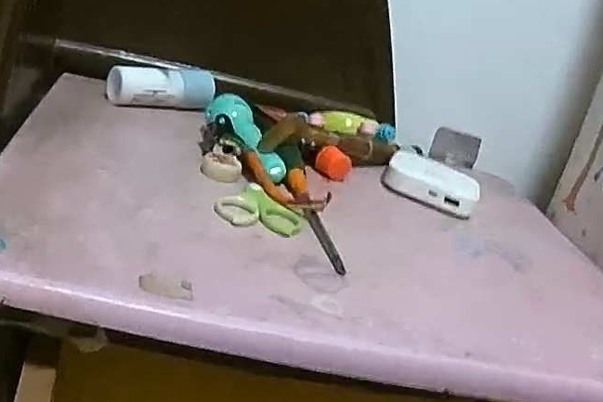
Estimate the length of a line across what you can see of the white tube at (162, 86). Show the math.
Actual span ~ 9.5 cm
Edges: (106, 83), (215, 90)
Apparent span = sqrt((215 - 106)**2 + (90 - 83)**2) = 109 px
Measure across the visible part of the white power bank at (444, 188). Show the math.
Actual span ~ 7.9 cm
Edges: (387, 164), (478, 203)
Apparent span = sqrt((478 - 387)**2 + (203 - 164)**2) = 99 px
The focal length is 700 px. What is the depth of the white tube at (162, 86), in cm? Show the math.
Depth = focal length * actual span / apparent span = 700 * 9.5 / 109 = 61.0 cm
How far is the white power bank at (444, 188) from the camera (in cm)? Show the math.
Depth = focal length * actual span / apparent span = 700 * 7.9 / 99 = 55.9 cm
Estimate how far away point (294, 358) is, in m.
0.313
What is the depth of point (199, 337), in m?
0.308
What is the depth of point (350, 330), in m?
0.329
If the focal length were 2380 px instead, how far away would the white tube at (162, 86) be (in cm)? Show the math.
Depth = focal length * actual span / apparent span = 2380 * 9.5 / 109 = 207.4 cm
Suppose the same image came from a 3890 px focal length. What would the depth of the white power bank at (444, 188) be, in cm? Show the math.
Depth = focal length * actual span / apparent span = 3890 * 7.9 / 99 = 310.4 cm
